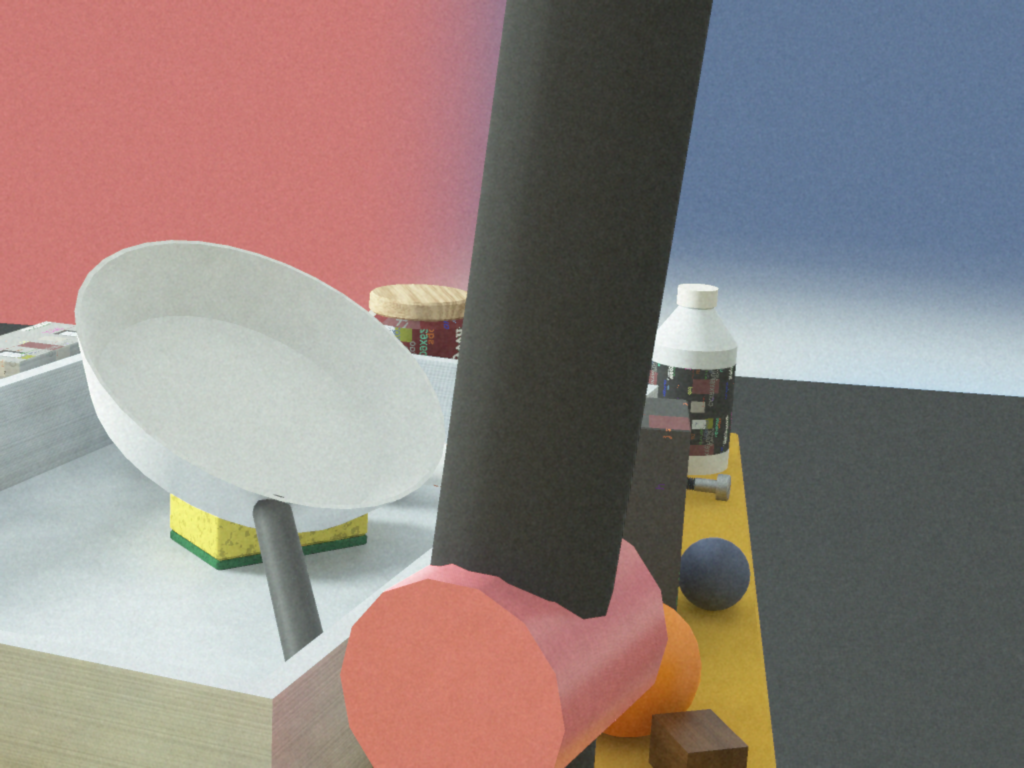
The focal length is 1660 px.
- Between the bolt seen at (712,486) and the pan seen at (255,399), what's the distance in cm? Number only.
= 34.0
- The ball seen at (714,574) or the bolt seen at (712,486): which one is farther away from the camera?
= bolt
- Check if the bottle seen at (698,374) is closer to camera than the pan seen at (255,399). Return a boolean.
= False
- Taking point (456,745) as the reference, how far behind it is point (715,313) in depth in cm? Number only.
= 68.3
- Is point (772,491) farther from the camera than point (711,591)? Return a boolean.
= True
